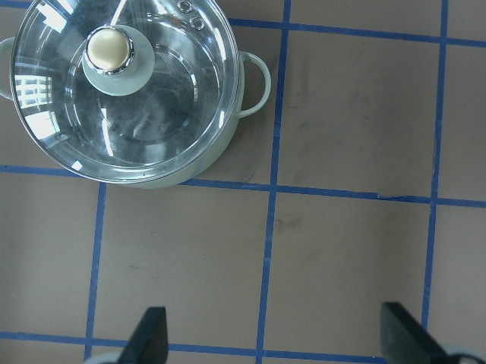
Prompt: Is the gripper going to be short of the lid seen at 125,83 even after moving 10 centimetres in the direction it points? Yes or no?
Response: yes

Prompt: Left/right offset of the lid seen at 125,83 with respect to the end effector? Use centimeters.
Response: That's 12.7 centimetres to the left.

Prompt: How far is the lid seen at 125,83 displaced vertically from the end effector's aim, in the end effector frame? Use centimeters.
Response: Around 13.6 centimetres up, I think.

